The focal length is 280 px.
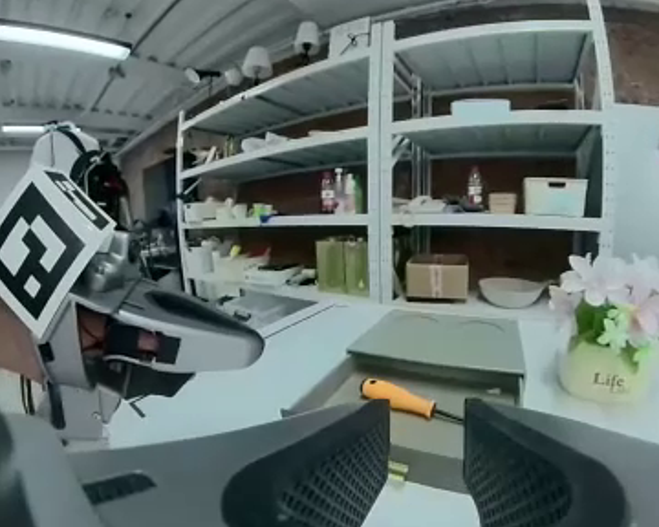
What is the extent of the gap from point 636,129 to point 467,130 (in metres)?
0.711

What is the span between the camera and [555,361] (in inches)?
12.72

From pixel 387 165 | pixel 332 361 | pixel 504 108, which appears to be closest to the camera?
pixel 332 361

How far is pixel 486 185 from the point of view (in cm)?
145.5

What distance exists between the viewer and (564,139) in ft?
3.069

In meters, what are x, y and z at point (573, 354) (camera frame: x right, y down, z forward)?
(0.290, 0.116, 0.240)

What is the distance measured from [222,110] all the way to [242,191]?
3.070ft

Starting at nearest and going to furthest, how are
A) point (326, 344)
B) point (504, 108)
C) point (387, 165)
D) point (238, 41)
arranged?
point (326, 344) < point (504, 108) < point (387, 165) < point (238, 41)

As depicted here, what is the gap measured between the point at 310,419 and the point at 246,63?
7.356 feet

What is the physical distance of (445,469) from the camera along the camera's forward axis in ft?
0.588

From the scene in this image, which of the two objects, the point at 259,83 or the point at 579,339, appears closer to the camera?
the point at 579,339

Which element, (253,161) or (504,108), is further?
(253,161)

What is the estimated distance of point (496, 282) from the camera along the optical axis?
120.7 centimetres

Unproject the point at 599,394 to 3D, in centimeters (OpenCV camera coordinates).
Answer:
(31.2, 16.6, 20.8)

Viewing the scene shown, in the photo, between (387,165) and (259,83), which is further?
(259,83)

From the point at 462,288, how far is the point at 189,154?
2518mm

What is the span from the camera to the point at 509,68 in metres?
1.082

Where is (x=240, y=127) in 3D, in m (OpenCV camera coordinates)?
(-0.829, -1.177, 2.408)

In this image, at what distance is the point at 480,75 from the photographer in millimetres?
1232

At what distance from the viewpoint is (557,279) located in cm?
125.1

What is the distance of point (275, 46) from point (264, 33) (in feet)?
0.517

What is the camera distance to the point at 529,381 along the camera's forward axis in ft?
0.974

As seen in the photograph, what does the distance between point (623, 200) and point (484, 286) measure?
2.306 feet
